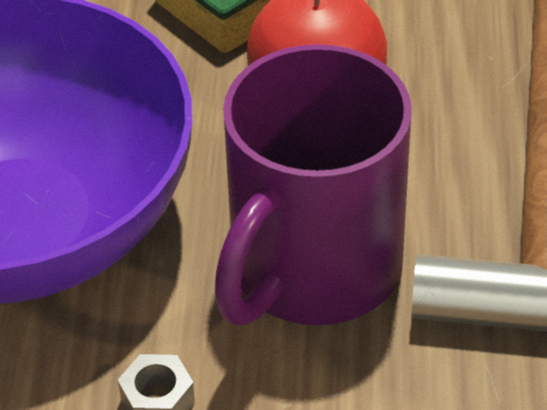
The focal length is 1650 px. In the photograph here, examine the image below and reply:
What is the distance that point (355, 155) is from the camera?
70.0cm

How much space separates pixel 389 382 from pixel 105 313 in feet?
0.40

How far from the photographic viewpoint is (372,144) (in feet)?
2.26

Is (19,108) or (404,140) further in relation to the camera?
(19,108)

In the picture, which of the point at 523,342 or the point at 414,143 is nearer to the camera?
the point at 523,342

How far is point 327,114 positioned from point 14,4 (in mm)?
155

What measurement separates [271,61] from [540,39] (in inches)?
6.45

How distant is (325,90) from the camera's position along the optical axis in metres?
0.68

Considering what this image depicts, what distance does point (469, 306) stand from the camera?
66.2cm

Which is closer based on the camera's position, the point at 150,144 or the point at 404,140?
the point at 404,140

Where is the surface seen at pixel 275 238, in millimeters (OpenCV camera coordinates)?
(1, 13, 647)

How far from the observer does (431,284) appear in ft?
2.17

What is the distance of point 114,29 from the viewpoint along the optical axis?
727 millimetres

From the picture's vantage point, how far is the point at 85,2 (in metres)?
0.73

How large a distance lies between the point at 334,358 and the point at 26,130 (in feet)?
0.61

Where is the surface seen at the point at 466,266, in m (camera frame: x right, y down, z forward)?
(0.078, 0.025, 0.666)

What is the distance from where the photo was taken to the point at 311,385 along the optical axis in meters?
0.66

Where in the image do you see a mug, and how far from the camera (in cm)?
(310, 216), 63.1 cm
